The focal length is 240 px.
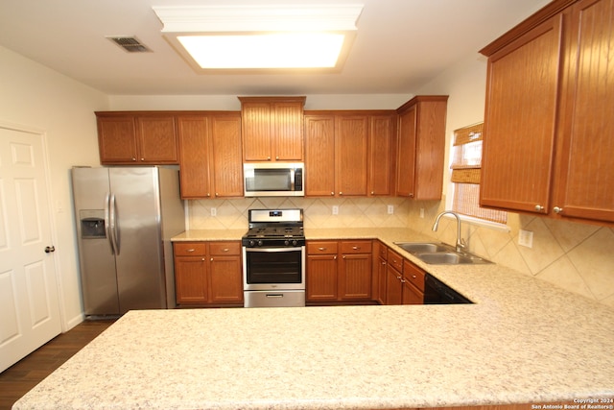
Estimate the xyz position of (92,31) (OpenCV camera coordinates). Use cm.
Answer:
(-162, -131, 180)

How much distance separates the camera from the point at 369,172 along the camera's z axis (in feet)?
10.0

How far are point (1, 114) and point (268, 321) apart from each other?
2.85m

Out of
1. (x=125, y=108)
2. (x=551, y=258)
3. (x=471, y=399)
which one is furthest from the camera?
(x=125, y=108)

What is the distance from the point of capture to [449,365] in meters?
0.81

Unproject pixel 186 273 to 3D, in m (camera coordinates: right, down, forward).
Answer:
(-1.44, 0.81, 2.84)

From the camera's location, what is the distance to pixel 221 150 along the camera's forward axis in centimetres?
298

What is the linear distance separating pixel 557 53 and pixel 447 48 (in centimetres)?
118

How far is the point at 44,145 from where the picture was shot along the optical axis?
230 cm

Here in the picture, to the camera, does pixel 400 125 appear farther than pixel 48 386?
Yes

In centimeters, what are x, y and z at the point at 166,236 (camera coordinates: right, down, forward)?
(-161, 36, 273)

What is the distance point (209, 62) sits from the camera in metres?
1.70

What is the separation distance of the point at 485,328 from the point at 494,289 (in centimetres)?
55

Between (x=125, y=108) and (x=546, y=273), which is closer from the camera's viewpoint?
(x=546, y=273)

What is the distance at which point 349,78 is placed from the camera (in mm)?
2674

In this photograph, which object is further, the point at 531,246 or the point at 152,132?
the point at 152,132

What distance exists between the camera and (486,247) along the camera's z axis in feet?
6.58

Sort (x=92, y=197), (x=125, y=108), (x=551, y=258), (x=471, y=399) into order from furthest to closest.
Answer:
(x=125, y=108)
(x=92, y=197)
(x=551, y=258)
(x=471, y=399)

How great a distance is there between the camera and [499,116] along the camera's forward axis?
1.43m

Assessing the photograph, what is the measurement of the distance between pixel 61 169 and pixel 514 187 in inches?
154

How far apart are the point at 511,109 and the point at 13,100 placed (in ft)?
12.5

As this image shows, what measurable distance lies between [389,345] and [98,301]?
324cm

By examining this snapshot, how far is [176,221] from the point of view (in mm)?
2971
